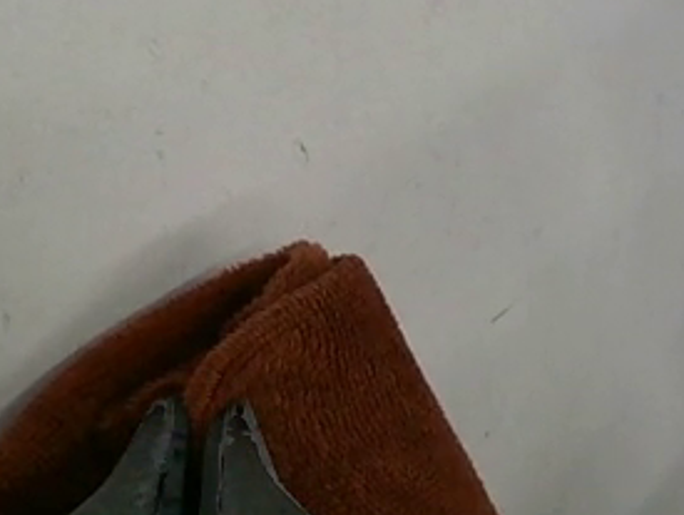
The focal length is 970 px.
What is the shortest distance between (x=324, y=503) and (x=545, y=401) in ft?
0.439

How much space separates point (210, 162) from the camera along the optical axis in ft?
0.593

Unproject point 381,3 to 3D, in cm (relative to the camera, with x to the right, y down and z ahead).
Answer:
(0.9, -6.0, 23.1)

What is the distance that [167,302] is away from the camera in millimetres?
166

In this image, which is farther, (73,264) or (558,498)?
(558,498)

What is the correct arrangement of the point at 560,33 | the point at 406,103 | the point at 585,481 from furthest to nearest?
the point at 560,33
the point at 585,481
the point at 406,103

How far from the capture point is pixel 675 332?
351mm

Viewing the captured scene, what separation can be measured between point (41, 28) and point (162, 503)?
87 mm

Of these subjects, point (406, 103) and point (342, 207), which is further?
point (406, 103)

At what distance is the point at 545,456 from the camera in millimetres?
267

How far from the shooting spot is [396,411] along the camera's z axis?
0.161 m

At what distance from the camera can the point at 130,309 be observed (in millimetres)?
162

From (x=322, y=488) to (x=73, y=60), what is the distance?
0.264ft

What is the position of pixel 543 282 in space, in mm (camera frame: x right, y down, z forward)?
(56, 7, 277)

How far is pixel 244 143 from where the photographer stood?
0.620 feet

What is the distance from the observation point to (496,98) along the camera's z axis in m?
0.269

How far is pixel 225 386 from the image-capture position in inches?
5.65

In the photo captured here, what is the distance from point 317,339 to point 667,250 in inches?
9.09

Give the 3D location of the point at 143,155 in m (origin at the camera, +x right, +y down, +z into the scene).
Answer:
(-0.035, -0.018, 0.168)

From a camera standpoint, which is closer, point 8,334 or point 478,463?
point 8,334

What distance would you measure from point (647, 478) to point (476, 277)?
11.5cm

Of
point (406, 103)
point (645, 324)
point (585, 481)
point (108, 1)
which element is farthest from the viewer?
point (645, 324)

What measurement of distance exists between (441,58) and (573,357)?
3.83 inches
